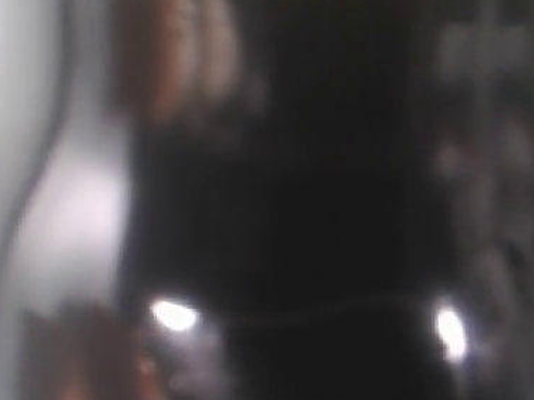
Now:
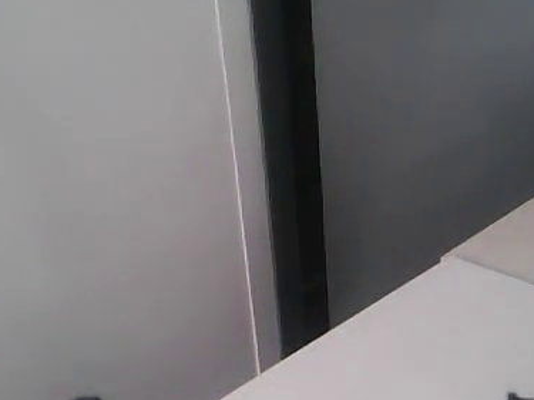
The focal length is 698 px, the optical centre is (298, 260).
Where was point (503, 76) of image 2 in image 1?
out of view
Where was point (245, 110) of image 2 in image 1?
out of view
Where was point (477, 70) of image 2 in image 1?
out of view
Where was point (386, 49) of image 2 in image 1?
out of view
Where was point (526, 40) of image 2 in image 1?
out of view
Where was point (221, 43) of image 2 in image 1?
out of view
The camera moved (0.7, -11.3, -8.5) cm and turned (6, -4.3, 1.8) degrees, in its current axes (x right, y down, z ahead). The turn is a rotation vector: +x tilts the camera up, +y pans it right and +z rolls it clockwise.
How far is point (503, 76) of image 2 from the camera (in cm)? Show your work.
Same point in image 1: out of view, so can't triangulate
Depth ≈ 143.0 cm
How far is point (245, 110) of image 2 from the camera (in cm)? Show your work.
Same point in image 1: out of view, so can't triangulate
Depth ≈ 101.7 cm
